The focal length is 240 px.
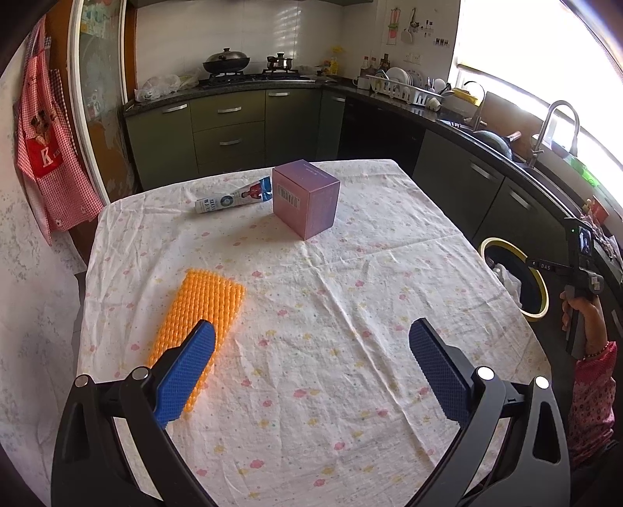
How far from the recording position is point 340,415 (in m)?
0.175

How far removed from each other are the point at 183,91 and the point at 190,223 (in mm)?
1368

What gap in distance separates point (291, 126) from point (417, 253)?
1448 millimetres

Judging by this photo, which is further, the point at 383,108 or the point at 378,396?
the point at 383,108

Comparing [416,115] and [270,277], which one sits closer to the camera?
[270,277]

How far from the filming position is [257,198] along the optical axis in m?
0.368

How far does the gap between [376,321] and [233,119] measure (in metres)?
1.453

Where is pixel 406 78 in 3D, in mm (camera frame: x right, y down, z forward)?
(615, -1128, 1109)

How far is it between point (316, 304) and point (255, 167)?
150.9 cm

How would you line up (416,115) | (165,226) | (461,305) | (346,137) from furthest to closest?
(346,137)
(416,115)
(165,226)
(461,305)

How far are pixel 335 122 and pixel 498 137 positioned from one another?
0.982m

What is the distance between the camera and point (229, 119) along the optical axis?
122.6 centimetres

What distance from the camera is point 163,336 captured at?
0.594 feet

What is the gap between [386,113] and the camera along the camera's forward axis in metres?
0.979

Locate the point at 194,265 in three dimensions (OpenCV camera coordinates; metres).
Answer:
(-0.143, 0.010, 0.276)

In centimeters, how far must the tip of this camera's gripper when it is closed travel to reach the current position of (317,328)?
11.1

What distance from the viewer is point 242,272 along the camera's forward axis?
0.274 meters

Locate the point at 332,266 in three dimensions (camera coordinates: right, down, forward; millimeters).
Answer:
(29, 11, 293)

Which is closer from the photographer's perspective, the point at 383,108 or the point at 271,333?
the point at 271,333

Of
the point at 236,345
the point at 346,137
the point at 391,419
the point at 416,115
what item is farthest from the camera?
the point at 346,137

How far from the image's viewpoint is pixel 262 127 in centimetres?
136.0

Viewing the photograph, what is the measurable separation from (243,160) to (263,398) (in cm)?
155.2

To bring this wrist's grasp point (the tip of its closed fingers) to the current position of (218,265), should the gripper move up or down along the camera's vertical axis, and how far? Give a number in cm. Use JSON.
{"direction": "up", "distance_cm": 2.5}

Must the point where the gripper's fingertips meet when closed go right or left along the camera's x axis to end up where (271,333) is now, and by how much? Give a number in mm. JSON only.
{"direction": "left", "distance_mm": 37}

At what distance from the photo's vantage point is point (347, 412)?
17.7 cm

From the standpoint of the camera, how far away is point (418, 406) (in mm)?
179

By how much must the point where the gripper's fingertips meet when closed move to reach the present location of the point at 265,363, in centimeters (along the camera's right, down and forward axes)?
(-4.0, 6.3, 7.4)
